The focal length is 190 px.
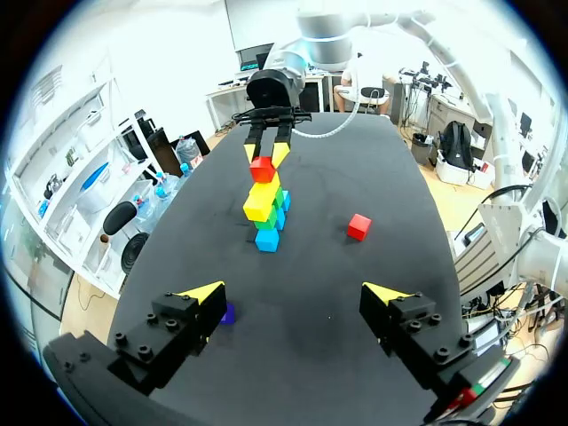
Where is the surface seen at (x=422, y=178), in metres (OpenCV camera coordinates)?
(0.339, -0.099, 0.394)

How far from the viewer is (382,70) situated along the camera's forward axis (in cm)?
163.1

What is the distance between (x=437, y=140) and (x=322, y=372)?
2.15 m

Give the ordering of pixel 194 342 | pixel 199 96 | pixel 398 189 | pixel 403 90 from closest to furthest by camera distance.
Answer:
pixel 194 342 → pixel 398 189 → pixel 403 90 → pixel 199 96

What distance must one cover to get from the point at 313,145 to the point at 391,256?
396 millimetres

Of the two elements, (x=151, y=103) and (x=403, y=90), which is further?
(x=403, y=90)

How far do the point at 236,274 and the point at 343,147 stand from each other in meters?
0.45

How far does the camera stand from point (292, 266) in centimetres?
29.7

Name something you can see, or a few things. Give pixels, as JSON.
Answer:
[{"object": "purple cube", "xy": [228, 312]}]

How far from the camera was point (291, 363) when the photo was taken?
19.7cm

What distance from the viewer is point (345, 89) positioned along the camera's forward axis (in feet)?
6.01

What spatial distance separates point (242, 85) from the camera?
207.5cm

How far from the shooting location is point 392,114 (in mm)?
2263

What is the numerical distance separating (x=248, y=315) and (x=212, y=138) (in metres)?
2.96

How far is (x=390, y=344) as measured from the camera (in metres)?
0.06

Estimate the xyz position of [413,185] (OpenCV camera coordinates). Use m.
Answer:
(0.294, -0.078, 0.383)

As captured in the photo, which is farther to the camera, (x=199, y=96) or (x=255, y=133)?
(x=199, y=96)

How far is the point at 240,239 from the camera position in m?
0.35
